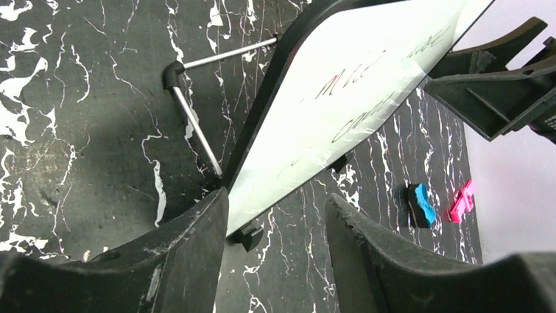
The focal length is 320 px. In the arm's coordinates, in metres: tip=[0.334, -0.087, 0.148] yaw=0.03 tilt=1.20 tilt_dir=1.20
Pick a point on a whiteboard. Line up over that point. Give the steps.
Whiteboard: at (344, 73)
Spot straight below the gripper: (153, 202)
Gap right in the image ~ 0.031 m
Gap up in the image ~ 0.066 m
Image right, in the arm's axes = (cos(yaw), sin(yaw)) = (cos(0.03), sin(0.03)) = (1.000, 0.030)
Image up, in the arm's axes = (-sin(yaw), cos(yaw)) = (-0.030, 1.000)
Move = gap right * image right + gap up * image up = 0.031 * (1.000, 0.030) + 0.066 * (-0.030, 1.000) = (0.029, 0.067) m
New position = tip + move = (0.334, -0.087) + (0.029, 0.067) = (0.363, -0.020) m
Length of the move = sqrt(0.029**2 + 0.067**2) = 0.073 m
Lined up before the move (within 0.02 m)? 0.073 >= 0.02, so no
